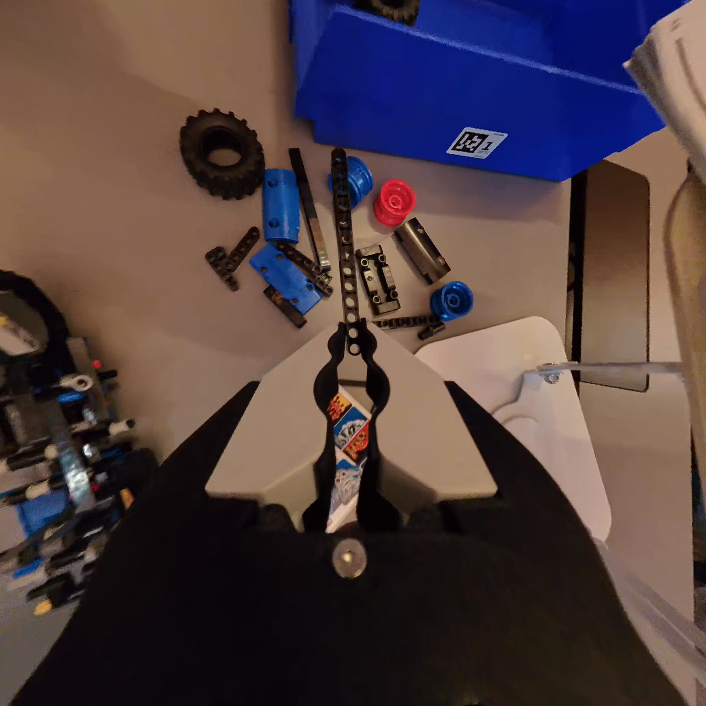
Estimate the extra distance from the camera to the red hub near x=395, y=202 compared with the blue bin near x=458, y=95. ~4.9cm
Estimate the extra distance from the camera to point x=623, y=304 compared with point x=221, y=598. ~27.6cm
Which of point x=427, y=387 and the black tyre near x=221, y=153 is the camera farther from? the black tyre near x=221, y=153
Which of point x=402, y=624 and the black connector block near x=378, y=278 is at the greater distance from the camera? the black connector block near x=378, y=278
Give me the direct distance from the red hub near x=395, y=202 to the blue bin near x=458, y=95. ~7.7cm
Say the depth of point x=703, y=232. ~11.4cm
